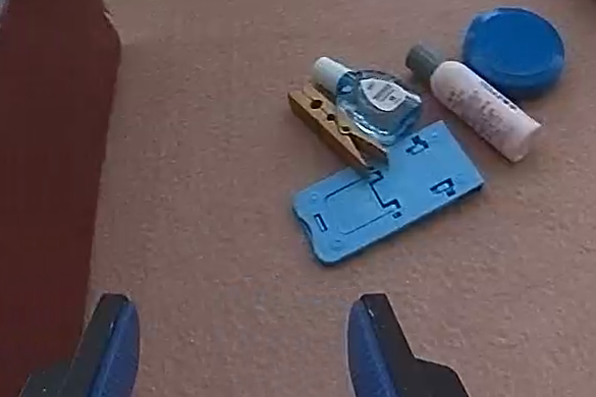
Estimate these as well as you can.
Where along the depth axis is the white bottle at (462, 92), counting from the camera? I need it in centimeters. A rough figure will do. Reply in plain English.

From the viewpoint of this photo, the white bottle at (462, 92) is 26 centimeters away.

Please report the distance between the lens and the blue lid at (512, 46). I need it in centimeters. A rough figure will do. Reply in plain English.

Relative to the camera, the blue lid at (512, 46) sits at a depth of 28 centimeters.

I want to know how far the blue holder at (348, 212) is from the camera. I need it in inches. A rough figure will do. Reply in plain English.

Along the camera's viewing axis, the blue holder at (348, 212) is 10 inches out.

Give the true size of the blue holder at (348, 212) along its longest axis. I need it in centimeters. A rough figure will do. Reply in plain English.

Based on the photo, the length of the blue holder at (348, 212) is estimated at 8 centimeters.

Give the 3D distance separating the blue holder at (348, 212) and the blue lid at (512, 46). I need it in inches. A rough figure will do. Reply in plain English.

Measured in 3D, the distance from the blue holder at (348, 212) to the blue lid at (512, 46) is 4 inches.

